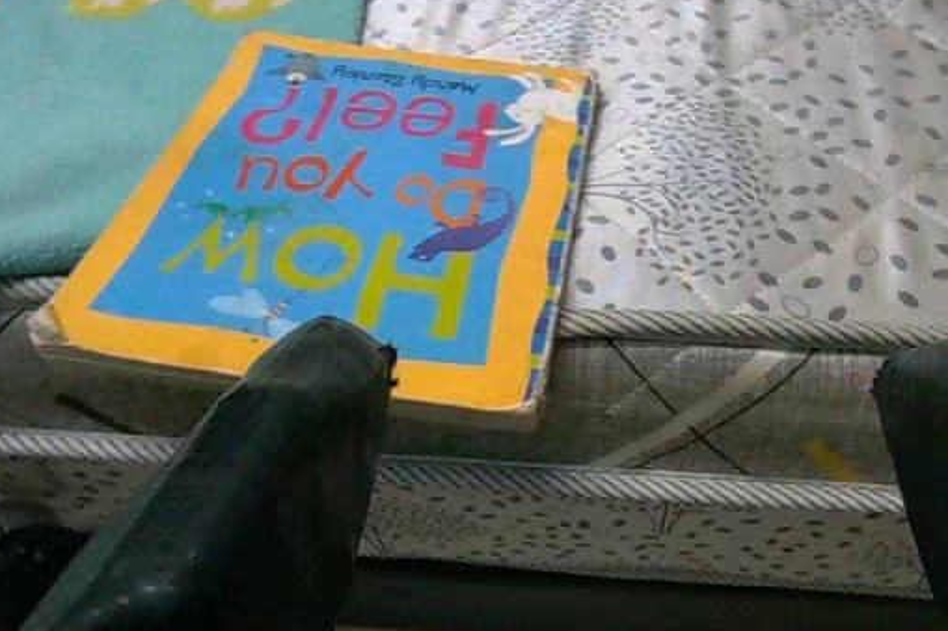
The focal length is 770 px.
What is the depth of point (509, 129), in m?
0.320
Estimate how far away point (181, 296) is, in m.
0.259
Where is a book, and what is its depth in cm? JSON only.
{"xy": [382, 188], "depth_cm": 29.5}
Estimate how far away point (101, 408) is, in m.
0.293
